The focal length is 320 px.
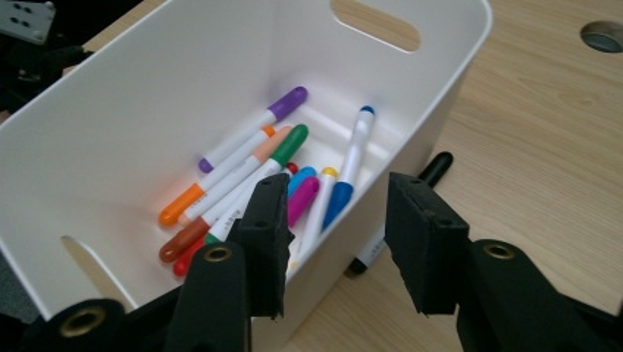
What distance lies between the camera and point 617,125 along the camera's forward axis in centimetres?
29.1

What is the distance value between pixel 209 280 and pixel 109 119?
20.4cm

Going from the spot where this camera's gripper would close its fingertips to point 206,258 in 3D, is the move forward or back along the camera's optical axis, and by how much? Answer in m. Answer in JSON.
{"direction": "back", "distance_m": 0.046}

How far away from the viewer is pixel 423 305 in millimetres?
77

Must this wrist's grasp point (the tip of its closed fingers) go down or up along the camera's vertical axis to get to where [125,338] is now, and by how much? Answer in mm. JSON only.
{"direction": "down", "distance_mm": 22}

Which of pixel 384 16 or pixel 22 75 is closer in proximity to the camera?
pixel 22 75

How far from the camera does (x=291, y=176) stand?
28.4 cm

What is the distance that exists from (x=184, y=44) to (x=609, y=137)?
0.370 meters

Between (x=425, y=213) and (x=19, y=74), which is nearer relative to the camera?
(x=425, y=213)

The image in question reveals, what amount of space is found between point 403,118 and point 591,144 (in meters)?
0.170

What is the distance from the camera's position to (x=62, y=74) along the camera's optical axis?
13.91 inches

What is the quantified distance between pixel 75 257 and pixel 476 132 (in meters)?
0.327

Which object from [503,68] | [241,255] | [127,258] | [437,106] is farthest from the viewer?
[503,68]

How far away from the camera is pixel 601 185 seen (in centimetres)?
26.7

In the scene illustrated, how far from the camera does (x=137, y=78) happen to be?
8.54 inches

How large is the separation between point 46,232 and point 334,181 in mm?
198

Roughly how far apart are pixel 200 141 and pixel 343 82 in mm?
145

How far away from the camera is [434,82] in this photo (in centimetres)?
24.2

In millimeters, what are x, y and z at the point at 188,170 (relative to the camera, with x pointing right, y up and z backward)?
(-112, 4, -294)

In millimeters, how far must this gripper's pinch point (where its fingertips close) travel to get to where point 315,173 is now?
170

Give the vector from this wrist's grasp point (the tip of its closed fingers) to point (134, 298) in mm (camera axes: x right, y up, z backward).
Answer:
(-116, -68, -80)

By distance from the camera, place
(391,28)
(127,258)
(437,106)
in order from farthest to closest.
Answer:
1. (391,28)
2. (127,258)
3. (437,106)

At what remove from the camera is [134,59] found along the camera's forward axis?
0.210 metres

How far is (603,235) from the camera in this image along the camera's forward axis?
0.249m

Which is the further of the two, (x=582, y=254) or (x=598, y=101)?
(x=598, y=101)

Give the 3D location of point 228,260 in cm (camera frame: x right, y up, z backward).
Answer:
(-1.7, -1.8, -6.6)

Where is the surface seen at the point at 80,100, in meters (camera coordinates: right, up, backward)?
(-0.143, 0.047, -0.197)
